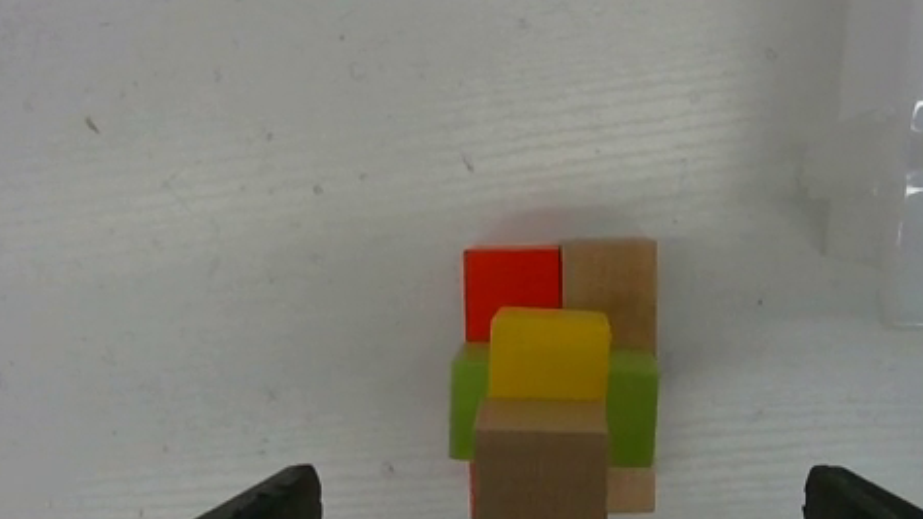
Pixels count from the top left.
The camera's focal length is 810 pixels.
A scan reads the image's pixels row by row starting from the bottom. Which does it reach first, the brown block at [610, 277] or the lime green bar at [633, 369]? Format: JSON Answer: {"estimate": "the lime green bar"}
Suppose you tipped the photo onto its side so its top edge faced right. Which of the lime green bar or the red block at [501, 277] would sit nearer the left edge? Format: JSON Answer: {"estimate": "the lime green bar"}
